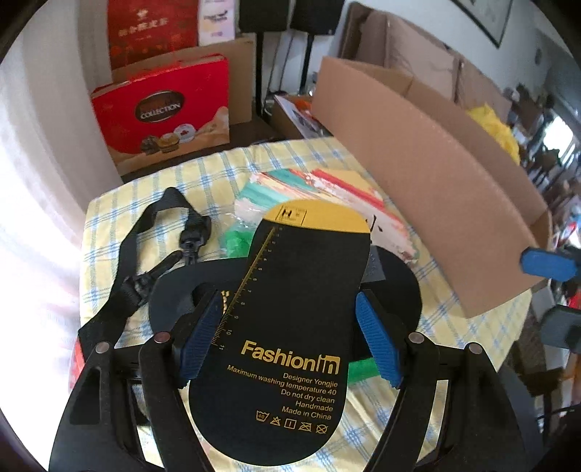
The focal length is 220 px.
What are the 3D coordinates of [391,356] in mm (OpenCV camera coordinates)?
(38, 45, 67)

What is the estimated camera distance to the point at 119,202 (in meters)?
0.21

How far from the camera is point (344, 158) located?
11.25 inches

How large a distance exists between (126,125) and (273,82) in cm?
73.8

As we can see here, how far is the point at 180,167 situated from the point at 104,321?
0.19 meters

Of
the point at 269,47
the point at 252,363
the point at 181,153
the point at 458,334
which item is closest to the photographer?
the point at 252,363

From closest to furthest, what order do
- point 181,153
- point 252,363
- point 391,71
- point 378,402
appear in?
point 252,363
point 378,402
point 391,71
point 181,153

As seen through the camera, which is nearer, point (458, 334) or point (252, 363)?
point (252, 363)

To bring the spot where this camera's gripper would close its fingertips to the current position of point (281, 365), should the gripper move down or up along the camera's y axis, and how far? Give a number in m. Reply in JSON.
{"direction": "down", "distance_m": 0.030}

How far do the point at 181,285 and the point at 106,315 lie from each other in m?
0.08

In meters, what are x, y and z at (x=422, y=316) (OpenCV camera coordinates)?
(0.129, 0.079, 0.179)

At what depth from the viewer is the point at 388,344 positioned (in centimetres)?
7.2

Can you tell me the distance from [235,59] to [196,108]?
171mm

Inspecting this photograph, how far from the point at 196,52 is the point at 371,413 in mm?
680

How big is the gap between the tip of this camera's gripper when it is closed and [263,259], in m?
0.03

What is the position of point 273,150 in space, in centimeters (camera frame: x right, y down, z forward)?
(-2.0, -10.8, 27.4)

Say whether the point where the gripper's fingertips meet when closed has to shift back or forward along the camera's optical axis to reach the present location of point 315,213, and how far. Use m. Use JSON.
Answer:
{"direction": "forward", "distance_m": 0.052}

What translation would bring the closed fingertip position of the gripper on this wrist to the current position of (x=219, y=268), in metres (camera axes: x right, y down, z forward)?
(-0.049, -0.010, 0.024)

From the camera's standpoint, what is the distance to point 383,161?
0.809 ft

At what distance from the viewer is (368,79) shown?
0.21 metres

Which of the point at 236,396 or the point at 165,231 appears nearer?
the point at 236,396

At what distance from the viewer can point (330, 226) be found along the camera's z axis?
0.558 ft

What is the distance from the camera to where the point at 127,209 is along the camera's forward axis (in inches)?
8.01

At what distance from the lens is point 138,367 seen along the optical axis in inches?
2.25

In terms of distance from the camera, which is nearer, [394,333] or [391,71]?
[394,333]

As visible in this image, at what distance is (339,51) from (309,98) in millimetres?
470

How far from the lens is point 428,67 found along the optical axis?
0.65 meters
